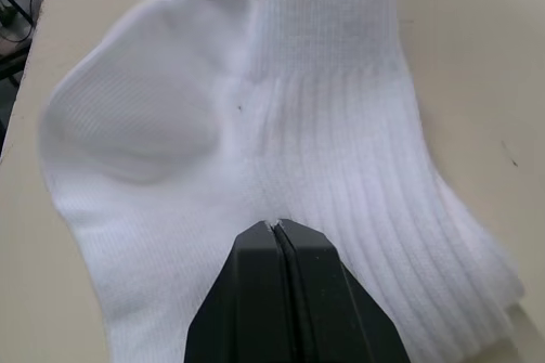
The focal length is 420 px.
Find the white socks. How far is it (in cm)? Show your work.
Position in the image: (327, 147)
Edge pixels: (76, 240), (424, 141)
Apparent size = √((424 − 76)² + (240 − 141)²) = 362 px
True size ≈ 9.5 cm
Distance from the camera = focal length × true size ÷ apparent size = 420 × 9.5 ÷ 362 = 11.0 cm
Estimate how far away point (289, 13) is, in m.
0.117
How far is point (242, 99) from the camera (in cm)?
12.1
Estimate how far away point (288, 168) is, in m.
0.107
